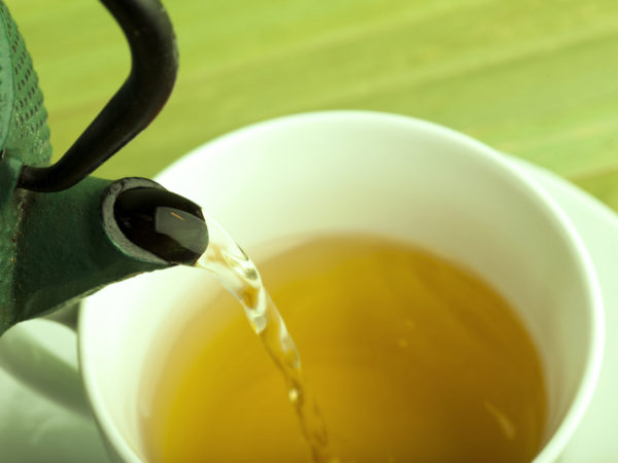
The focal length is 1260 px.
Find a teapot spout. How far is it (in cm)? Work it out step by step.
Pixel: (95, 241)
Endpoints: (14, 274), (194, 204)
Size in pixels = √((194 - 14)² + (274 - 204)²) = 193 px
Actual size ≈ 2.8 cm
Distance = focal length · actual size / size in pixels = 1260 · 2.8 / 193 = 18.3 cm
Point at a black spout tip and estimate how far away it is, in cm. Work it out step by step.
Pixel: (152, 222)
Endpoints: (102, 196), (205, 249)
Size in pixels = √((205 - 102)² + (249 - 196)²) = 116 px
Actual size ≈ 1.7 cm
Distance = focal length · actual size / size in pixels = 1260 · 1.7 / 116 = 18.5 cm
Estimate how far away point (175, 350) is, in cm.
26.7
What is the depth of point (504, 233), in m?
0.245
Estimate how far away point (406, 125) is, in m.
0.241
